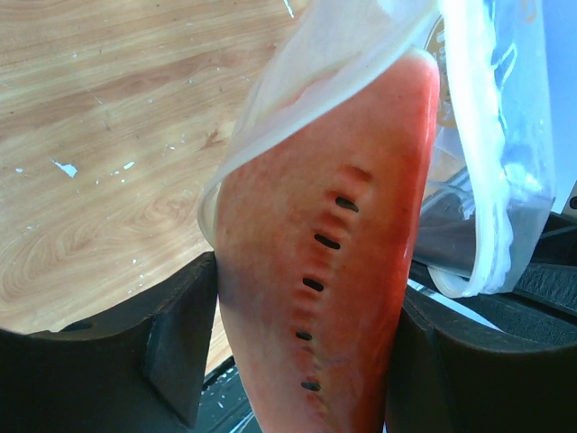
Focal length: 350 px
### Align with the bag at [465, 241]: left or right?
For the bag, it's right.

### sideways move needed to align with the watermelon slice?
0.7 cm to the right or so.

